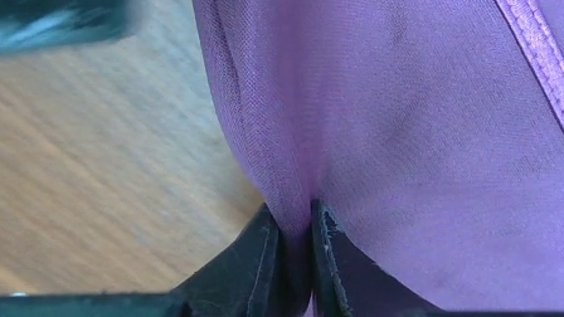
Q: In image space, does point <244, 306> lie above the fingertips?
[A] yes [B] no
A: B
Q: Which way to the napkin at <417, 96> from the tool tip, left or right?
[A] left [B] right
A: B
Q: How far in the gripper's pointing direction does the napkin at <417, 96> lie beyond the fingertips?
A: 0.6in
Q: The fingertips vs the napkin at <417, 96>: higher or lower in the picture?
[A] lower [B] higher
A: A
